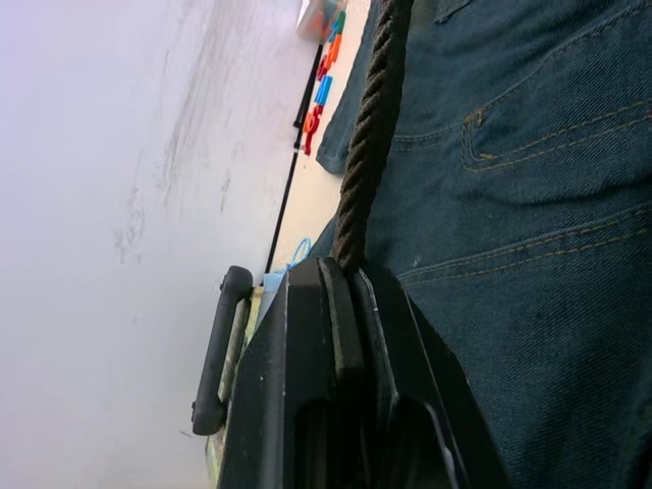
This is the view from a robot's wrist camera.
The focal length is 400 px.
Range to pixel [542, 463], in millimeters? 130 mm
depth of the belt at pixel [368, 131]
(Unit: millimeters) 90 mm
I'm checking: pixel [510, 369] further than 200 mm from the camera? No
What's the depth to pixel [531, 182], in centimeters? 17.2 cm
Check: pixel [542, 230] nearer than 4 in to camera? No
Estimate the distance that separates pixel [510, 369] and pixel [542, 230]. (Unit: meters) 0.057 m
